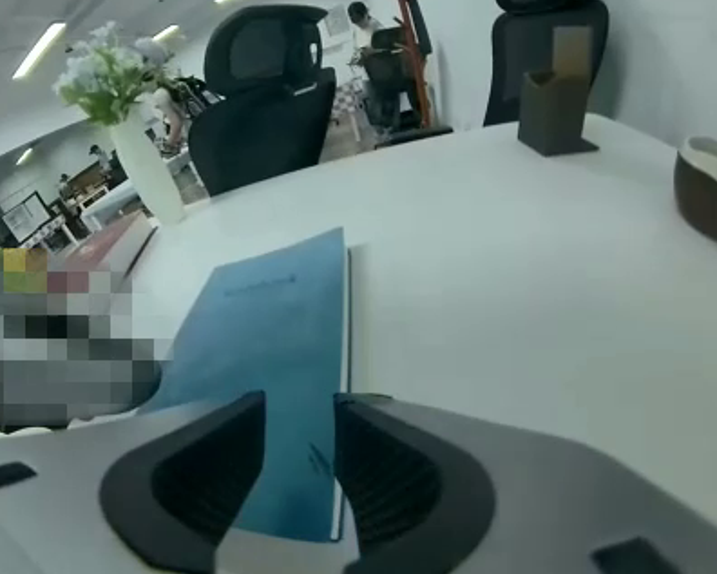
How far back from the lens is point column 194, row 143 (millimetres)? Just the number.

377

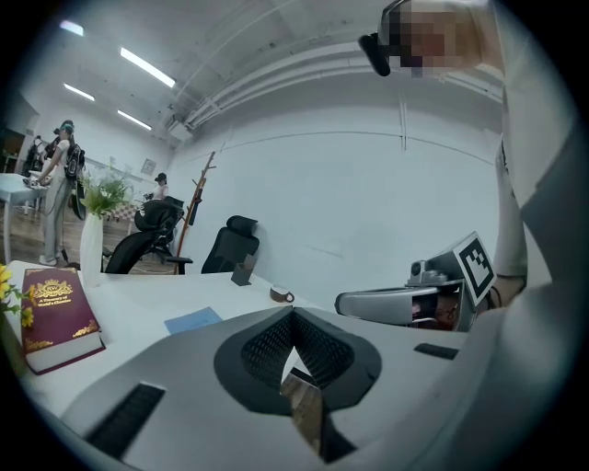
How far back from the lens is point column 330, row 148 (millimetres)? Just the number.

1090

